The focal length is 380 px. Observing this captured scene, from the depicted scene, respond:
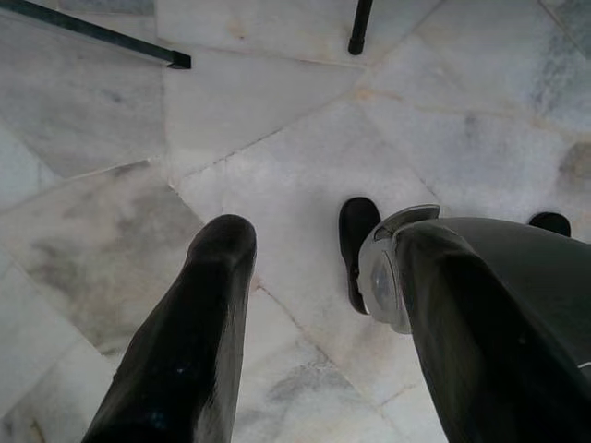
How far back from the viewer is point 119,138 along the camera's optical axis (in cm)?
64.7

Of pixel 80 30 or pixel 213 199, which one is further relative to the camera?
pixel 213 199

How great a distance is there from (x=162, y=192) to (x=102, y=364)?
33.8 centimetres

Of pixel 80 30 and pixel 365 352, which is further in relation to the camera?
pixel 365 352

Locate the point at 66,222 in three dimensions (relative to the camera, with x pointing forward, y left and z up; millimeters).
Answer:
(667, 411, -7)

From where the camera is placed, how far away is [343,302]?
0.651 meters

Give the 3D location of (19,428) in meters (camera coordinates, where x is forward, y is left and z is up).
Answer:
(0.713, 0.525, -0.397)

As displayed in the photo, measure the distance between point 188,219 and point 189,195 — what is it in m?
0.042

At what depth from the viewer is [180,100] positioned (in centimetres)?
63.5

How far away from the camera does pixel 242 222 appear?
0.100 m

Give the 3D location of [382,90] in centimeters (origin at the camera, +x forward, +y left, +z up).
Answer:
(61.9, -13.9, 21.0)

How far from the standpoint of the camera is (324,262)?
2.127 feet

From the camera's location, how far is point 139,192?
0.654 meters

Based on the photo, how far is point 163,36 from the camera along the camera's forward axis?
624mm

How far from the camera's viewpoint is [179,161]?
64.5cm

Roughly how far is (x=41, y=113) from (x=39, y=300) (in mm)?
335

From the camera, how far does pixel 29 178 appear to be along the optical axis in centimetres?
66.4

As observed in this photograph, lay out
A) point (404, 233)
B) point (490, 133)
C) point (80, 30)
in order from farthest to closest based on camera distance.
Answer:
1. point (490, 133)
2. point (80, 30)
3. point (404, 233)

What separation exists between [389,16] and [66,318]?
76.8cm

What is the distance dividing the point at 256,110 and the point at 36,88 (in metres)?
0.383

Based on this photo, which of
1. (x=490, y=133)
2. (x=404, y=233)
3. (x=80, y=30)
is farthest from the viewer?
(x=490, y=133)

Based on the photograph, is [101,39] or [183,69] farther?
[183,69]

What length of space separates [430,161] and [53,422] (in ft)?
2.748
